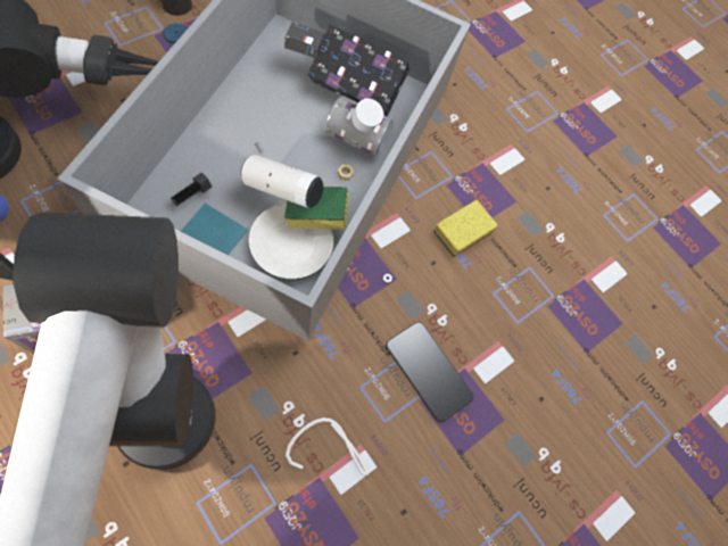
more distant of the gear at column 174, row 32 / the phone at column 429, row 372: gear
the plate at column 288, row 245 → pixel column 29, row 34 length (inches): 20
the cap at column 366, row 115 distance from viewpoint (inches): 37
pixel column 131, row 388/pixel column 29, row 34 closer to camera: pixel column 131, row 388
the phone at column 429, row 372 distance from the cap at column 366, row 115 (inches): 17
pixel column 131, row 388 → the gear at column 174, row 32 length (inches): 31
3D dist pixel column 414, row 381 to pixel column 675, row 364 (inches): 18
